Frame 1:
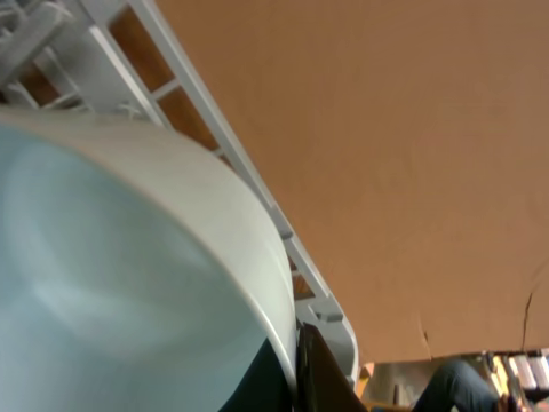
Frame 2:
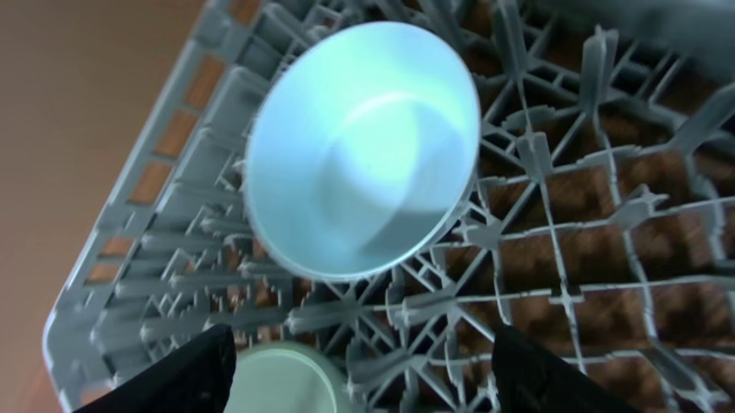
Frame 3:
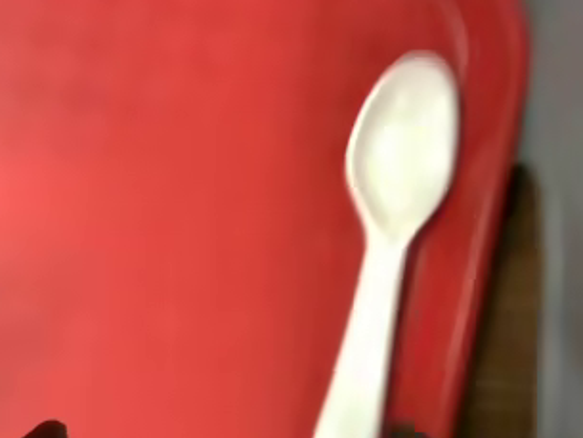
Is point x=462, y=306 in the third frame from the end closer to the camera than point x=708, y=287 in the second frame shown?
Nope
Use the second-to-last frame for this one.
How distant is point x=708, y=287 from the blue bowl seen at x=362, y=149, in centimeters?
About 20.4 centimeters
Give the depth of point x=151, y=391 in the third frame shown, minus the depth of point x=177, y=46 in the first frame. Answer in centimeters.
-4.1 centimeters
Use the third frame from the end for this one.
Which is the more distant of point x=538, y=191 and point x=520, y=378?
Point x=520, y=378
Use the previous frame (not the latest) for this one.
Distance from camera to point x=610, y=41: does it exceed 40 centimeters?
Nope
